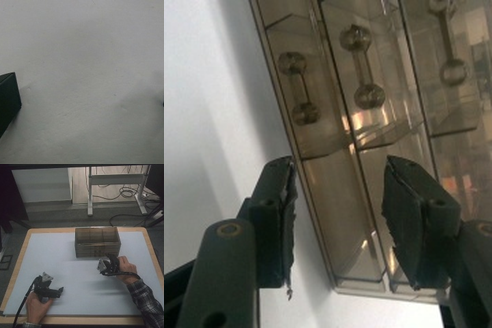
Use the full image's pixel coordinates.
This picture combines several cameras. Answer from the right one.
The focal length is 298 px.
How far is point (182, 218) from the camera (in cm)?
11.0
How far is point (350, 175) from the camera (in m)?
0.149
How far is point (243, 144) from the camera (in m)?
0.138
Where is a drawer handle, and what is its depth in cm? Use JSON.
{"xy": [362, 66], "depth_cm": 13.0}
